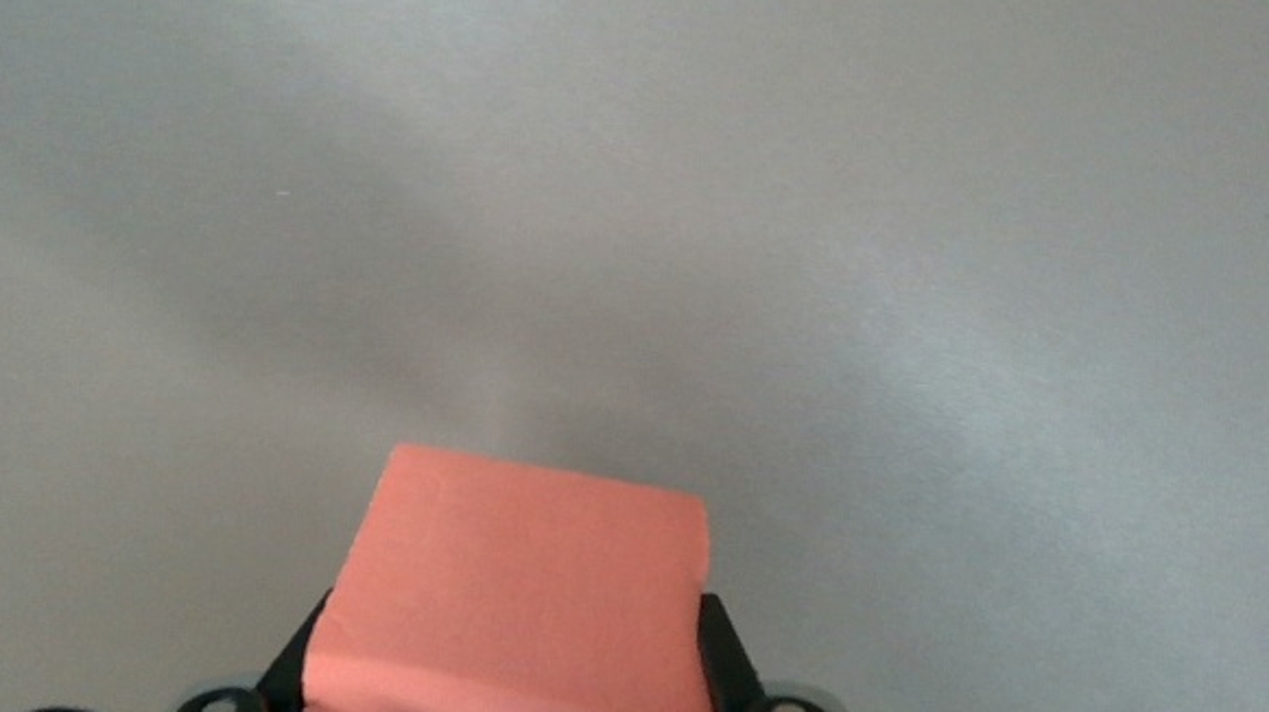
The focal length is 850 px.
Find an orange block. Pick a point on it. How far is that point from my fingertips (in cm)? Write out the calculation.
Where the fingertips would meet: pixel (523, 656), depth ≈ 16.4 cm
Orange block: pixel (505, 686), depth ≈ 11.7 cm
Forward = object depth − fingertip depth = 11.7 − 16.4 = -4.7 cm
Right of the fingertips ≈ 0.0 cm
Down from the fingertips ≈ -1.4 cm
Distance = √(forward² + right² + down²) = √((-4.7)² + 0.0² + (-1.4)²) = 4.9 cm
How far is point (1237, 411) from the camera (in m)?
0.290
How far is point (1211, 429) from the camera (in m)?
0.291
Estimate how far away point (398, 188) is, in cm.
27.1
